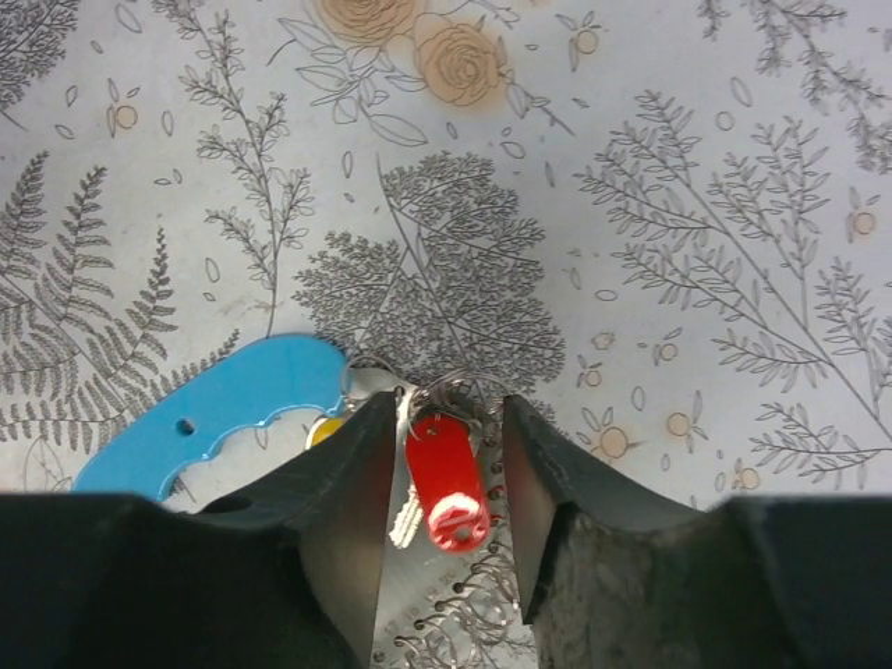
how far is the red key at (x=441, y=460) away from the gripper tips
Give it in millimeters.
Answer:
roughly 39 millimeters
